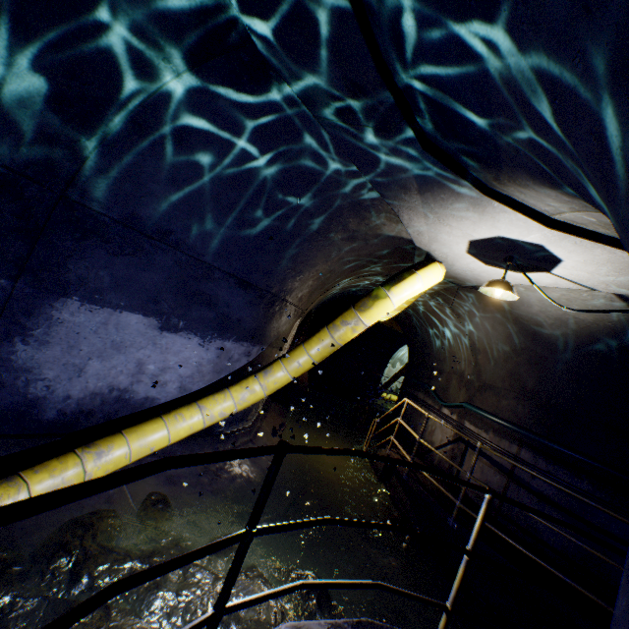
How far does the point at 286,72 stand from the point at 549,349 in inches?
224

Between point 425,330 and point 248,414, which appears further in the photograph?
point 425,330

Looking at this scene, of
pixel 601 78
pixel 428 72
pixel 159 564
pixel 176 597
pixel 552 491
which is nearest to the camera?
pixel 601 78

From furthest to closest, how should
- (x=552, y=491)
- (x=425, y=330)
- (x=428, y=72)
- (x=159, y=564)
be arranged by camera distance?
(x=425, y=330), (x=552, y=491), (x=428, y=72), (x=159, y=564)

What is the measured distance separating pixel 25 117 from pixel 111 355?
2.46m

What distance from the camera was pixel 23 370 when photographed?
3250 millimetres

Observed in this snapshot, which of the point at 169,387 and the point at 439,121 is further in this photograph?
the point at 169,387

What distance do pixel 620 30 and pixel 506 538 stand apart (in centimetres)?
546

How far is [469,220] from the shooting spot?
3.61 meters

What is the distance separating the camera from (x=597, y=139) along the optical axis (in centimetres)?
114

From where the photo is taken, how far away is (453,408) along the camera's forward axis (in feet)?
26.3

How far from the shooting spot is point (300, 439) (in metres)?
8.25

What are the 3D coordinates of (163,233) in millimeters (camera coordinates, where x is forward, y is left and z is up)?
(3771, 1809, 972)

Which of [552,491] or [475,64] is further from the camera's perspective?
[552,491]

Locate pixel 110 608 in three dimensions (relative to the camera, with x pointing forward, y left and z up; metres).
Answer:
(2.46, 1.60, -2.31)

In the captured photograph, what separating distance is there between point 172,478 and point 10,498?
1865 millimetres

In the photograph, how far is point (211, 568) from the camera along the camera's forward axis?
129 inches

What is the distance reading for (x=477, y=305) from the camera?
20.9ft

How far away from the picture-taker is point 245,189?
3.85 m

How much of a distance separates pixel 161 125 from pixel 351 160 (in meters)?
1.90

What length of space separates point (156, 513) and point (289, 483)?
2638 mm

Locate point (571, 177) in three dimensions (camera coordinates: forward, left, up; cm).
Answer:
(169, -138, 74)

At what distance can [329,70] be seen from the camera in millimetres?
2330
